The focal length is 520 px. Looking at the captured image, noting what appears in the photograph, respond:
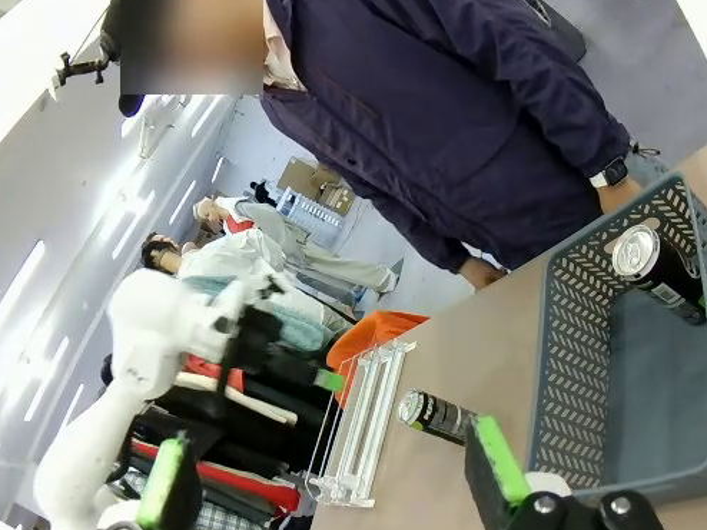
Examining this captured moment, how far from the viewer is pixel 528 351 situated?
0.74 m

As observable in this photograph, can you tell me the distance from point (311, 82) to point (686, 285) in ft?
1.80

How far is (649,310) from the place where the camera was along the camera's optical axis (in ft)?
1.80

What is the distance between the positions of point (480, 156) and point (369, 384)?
673 mm

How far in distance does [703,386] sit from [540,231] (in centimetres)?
39.5

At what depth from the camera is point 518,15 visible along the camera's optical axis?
592mm

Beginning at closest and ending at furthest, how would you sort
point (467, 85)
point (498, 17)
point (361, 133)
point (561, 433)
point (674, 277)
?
point (674, 277) → point (561, 433) → point (498, 17) → point (467, 85) → point (361, 133)

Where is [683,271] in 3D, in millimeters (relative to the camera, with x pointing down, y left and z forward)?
(7, -327, 443)

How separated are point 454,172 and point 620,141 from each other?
0.24 m

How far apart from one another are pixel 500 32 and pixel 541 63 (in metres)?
0.06

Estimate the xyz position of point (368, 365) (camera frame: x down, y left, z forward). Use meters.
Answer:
(0.248, -0.037, 1.259)

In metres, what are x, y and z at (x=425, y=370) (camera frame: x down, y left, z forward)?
(0.206, -0.142, 0.997)

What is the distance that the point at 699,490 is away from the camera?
355 millimetres

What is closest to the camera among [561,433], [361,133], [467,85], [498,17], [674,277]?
[674,277]

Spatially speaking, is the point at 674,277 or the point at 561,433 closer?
the point at 674,277

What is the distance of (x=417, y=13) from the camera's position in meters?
0.60

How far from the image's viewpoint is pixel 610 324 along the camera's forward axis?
1.969 feet

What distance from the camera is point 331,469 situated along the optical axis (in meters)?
1.17

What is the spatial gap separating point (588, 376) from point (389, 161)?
0.41 m

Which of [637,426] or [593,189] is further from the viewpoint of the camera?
[593,189]

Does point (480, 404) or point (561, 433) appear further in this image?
point (480, 404)

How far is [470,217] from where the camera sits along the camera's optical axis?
780mm

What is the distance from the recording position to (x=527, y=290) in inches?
31.76
